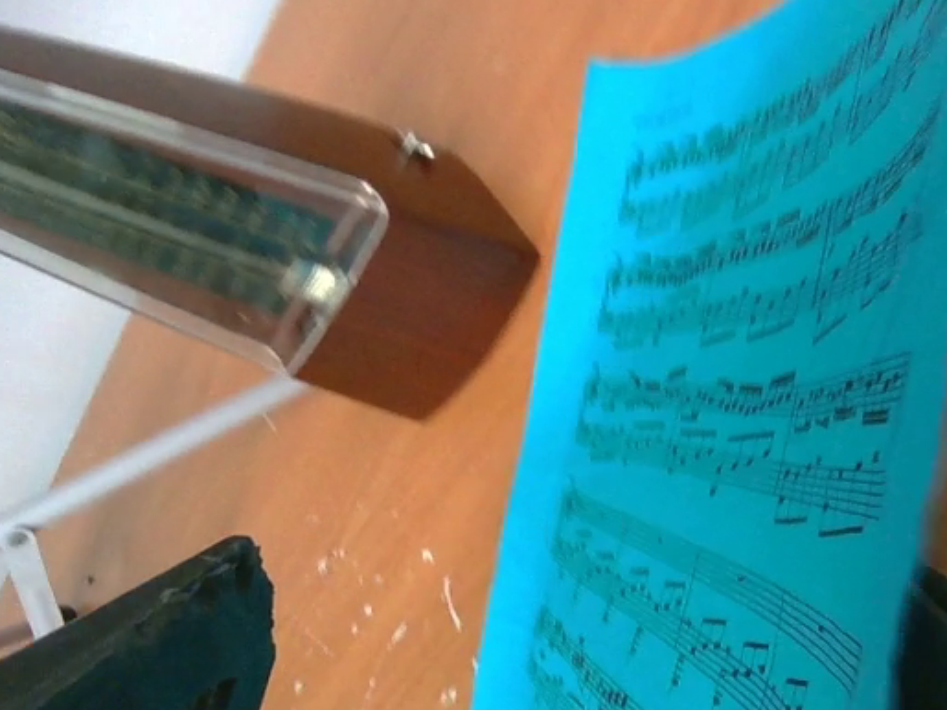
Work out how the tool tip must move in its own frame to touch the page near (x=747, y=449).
right by 1.7 in, down by 1.4 in and forward by 3.0 in
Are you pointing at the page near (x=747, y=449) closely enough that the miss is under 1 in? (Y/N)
N
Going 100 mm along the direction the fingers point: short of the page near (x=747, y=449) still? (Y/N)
N
